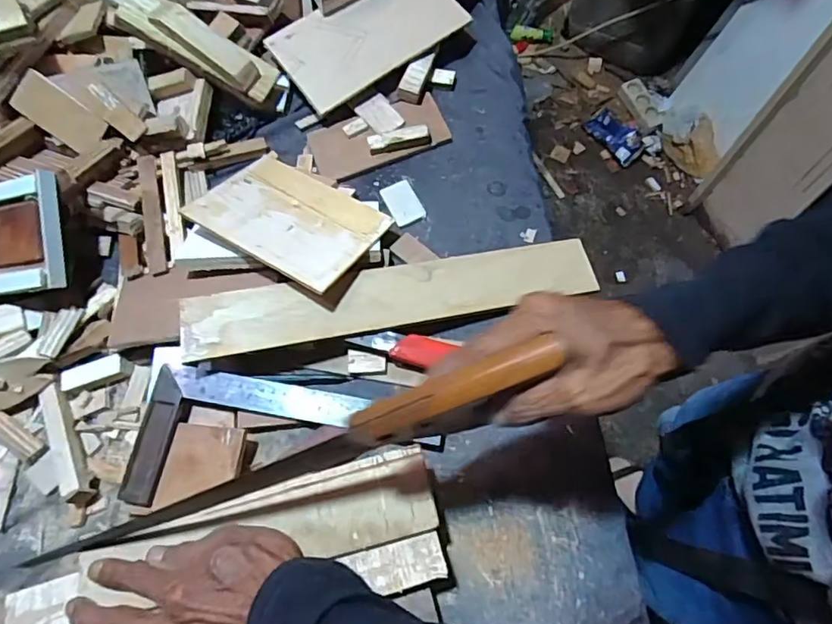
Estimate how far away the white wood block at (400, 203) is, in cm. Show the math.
Edge pixels: (393, 183), (413, 224)
Actual size ≈ 4.8 cm
Size in the image = sqrt((413 - 393)^2 + (224 - 183)^2) = 46 px
Focal length ≈ 550 px
Distance = focal length * actual size / size in the image = 550 * 4.8 / 46 = 57.4 cm
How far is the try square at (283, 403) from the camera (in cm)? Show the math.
Edge pixels: (123, 503), (400, 386)
Actual size ≈ 25.4 cm
Size in the image = sqrt((400 - 123)^2 + (503 - 386)^2) = 301 px
Distance = focal length * actual size / size in the image = 550 * 25.4 / 301 = 46.4 cm
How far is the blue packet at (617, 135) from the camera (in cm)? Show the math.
Edge pixels: (594, 113), (639, 158)
Actual size ≈ 17.0 cm
Size in the image = sqrt((639 - 594)^2 + (158 - 113)^2) = 64 px
Distance = focal length * actual size / size in the image = 550 * 17.0 / 64 = 146.1 cm
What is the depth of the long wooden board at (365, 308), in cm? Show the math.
Edge pixels: (181, 333), (592, 265)
Actual size ≈ 38.4 cm
Size in the image = sqrt((592 - 181)^2 + (333 - 265)^2) = 417 px
Distance = focal length * actual size / size in the image = 550 * 38.4 / 417 = 50.6 cm
